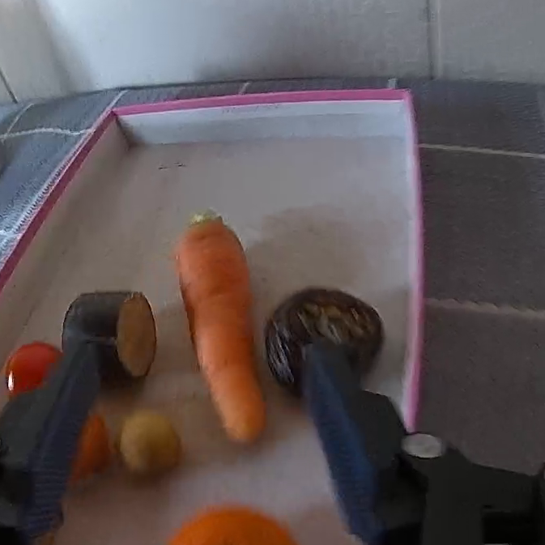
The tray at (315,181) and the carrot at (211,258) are 8.5 cm apart.
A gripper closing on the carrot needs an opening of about 2.3 cm.
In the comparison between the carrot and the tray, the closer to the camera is the carrot.
